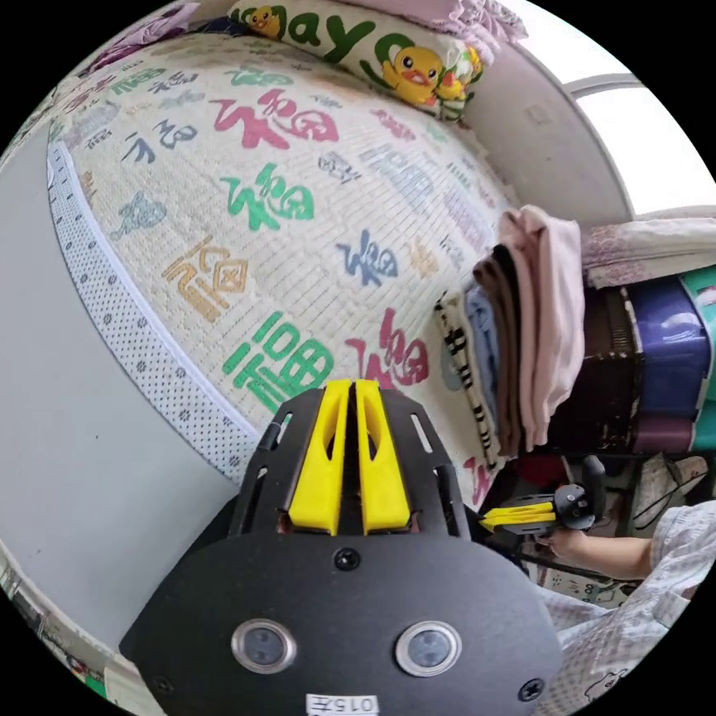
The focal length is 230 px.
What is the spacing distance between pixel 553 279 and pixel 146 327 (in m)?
0.457

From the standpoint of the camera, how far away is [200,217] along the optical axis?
0.194 meters

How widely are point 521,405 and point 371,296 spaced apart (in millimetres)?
303

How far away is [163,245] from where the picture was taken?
17.4 centimetres

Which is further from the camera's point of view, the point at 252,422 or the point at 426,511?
the point at 252,422

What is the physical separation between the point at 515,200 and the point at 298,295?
1.116m

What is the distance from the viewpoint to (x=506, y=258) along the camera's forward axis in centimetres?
25.4

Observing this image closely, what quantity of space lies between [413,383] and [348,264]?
0.177 meters

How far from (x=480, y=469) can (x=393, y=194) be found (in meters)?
0.527

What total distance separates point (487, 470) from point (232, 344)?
501 mm

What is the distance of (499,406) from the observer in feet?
1.168

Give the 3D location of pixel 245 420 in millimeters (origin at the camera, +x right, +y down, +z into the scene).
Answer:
(-109, 58, 203)

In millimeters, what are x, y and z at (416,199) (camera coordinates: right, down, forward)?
(108, -294, 368)

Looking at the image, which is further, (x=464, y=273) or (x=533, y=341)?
(x=464, y=273)

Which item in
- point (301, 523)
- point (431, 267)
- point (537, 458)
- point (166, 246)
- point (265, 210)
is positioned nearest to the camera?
point (301, 523)

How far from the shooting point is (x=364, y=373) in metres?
0.275

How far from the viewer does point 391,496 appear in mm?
63

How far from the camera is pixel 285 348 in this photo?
231 mm

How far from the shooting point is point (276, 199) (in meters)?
0.238

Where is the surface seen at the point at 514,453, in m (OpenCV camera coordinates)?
(0.317, 0.185, 0.381)

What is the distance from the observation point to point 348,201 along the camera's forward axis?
29.0cm

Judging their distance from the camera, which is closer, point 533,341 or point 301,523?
point 301,523

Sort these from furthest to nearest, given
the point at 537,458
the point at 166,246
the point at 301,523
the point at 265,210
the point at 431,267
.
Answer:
the point at 537,458, the point at 431,267, the point at 265,210, the point at 166,246, the point at 301,523
